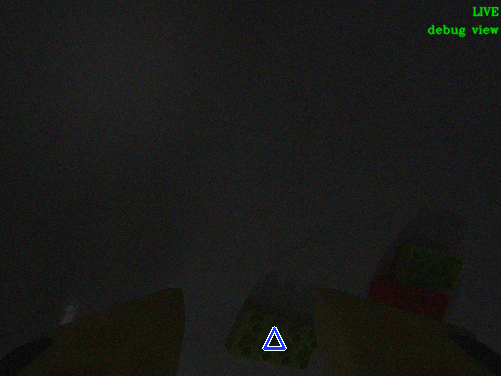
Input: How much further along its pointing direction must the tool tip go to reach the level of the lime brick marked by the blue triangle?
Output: ~6.6 cm
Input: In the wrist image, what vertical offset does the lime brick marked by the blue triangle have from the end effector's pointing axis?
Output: 9.9 cm down
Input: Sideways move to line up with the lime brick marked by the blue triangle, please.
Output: 1.7 cm to the right
